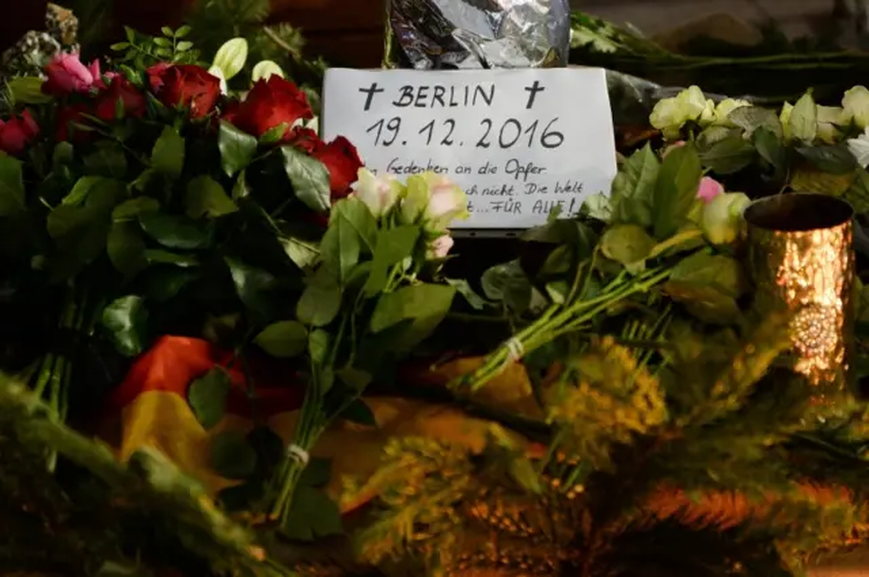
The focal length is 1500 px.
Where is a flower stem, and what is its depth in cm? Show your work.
Position in the image: (560, 326)
Edges: (454, 386), (668, 272)
Apparent size = sqrt((668 - 454)^2 + (386 - 272)^2) = 242 px
Real size: about 21.0 cm
Distance from the camera = focal length * real size / apparent size = 1500 * 21.0 / 242 = 130.2 cm
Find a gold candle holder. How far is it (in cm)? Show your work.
Position in the image: (807, 280)
Edges: (790, 193), (831, 391)
Apparent size = sqrt((831 - 790)^2 + (391 - 193)^2) = 202 px
Real size: about 17.4 cm
Distance from the camera = focal length * real size / apparent size = 1500 * 17.4 / 202 = 129.2 cm
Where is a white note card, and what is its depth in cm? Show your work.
Position in the image: (482, 133)
Edges: (325, 106), (613, 158)
Apparent size = sqrt((613 - 325)^2 + (158 - 106)^2) = 293 px
Real size: about 30.7 cm
Distance from the camera = focal length * real size / apparent size = 1500 * 30.7 / 293 = 157.2 cm
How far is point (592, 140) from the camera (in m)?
1.565
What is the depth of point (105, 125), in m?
1.387
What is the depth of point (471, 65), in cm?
164.0
